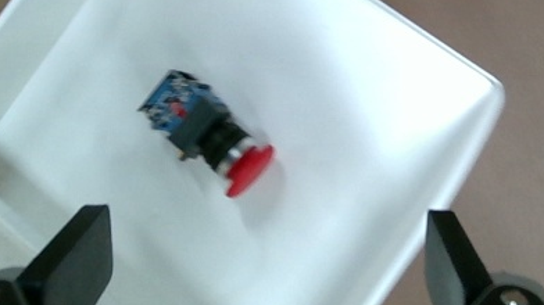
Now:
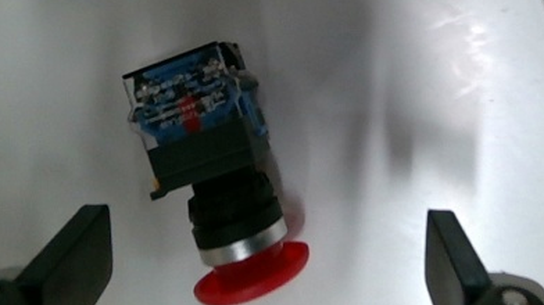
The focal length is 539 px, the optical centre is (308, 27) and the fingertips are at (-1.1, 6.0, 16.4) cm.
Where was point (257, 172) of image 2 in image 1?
[227, 123]
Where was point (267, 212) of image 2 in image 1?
[238, 133]
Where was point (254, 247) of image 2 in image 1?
[240, 150]
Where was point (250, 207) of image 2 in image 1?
[229, 133]
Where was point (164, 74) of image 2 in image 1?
[158, 98]
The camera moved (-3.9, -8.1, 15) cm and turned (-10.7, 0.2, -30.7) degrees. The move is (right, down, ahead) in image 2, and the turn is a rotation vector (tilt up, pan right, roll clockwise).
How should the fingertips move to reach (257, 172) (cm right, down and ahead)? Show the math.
In image 1: (227, 123)
Lens distortion: small
Corrected for the turn = (227, 123) rotated by (10.7, -0.2, 30.7) degrees = (215, -29)
Shift in y = -29 - 172 = -201 px
Pixels from centre = -29 - 27 = -56 px
Depth = (focal length · move down - pixels from centre · move ahead) / shift = (539 · (-8.1) - (-56) · 15) / (-201) = (-4365.9 - (-840)) / (-201) = -3525.9 / (-201) = 17.5 cm
Right of the camera = (x - centre x) · depth / focal length = (257 - 308) · 17.5 / 539 = -1.7 cm
Down from the camera = (y - centre y) · depth / focal length = (172 - 27) · 17.5 / 539 = 4.7 cm
From the fingertips = (right, down, depth) - fingertips = (-1.7, 4.7, 17.5) - (-1.1, 6.0, 16.4) = (-0.6, -1.3, 1.1) cm
Would the fingertips close on that exact spot? maybe
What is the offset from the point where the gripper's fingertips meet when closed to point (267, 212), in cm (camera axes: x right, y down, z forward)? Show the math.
In image 1: (238, 133)
Lens distortion: small
Corrected for the turn = (238, 133) rotated by (10.7, -0.2, 30.7) degrees = (219, -14)
Shift in y = -14 - 212 = -226 px
Pixels from centre = -14 - 27 = -41 px
Depth = (focal length · move down - pixels from centre · move ahead) / shift = (539 · (-8.1) - (-41) · 15) / (-226) = (-4365.9 - (-615)) / (-226) = -3750.9 / (-226) = 16.6 cm
Right of the camera = (x - centre x) · depth / focal length = (267 - 308) · 16.6 / 539 = -1.3 cm
Down from the camera = (y - centre y) · depth / focal length = (212 - 27) · 16.6 / 539 = 5.7 cm
From the fingertips = (right, down, depth) - fingertips = (-1.3, 5.7, 16.6) - (-1.1, 6.0, 16.4) = (-0.2, -0.3, 0.2) cm
Would the fingertips close on that exact spot? yes
